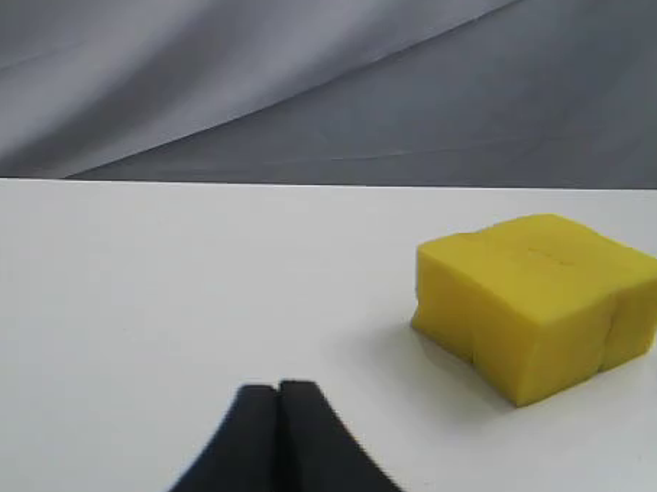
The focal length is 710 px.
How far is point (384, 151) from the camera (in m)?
1.249
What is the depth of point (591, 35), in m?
1.202
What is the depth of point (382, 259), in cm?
55.9
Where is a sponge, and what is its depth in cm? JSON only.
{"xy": [540, 303], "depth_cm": 39.3}
